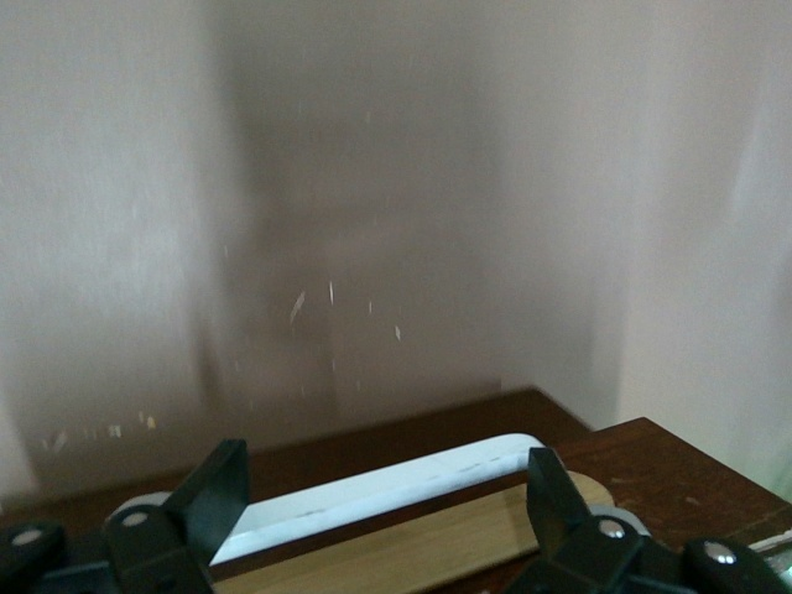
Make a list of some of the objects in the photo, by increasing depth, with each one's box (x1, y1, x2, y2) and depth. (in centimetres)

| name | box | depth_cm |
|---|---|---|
| white plastic bar | [212, 434, 542, 564] | 16.4 |
| light wooden board | [217, 473, 613, 594] | 17.8 |

